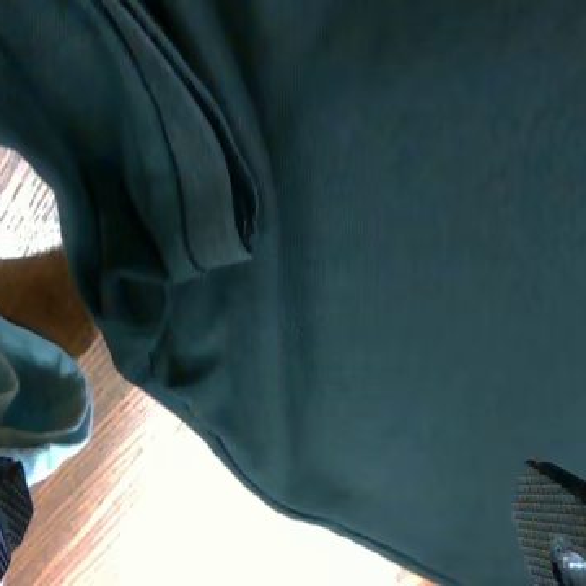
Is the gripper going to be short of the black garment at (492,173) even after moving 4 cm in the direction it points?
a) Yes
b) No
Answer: a) Yes
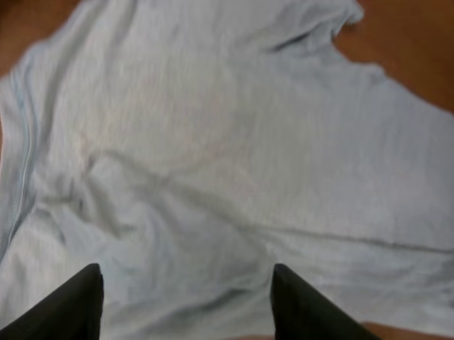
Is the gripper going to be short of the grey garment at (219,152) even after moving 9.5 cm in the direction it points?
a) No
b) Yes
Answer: b) Yes
